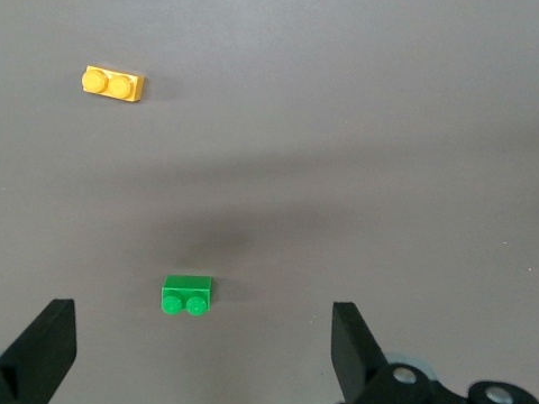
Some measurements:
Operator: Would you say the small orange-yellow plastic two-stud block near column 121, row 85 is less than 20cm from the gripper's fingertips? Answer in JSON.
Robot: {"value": false}
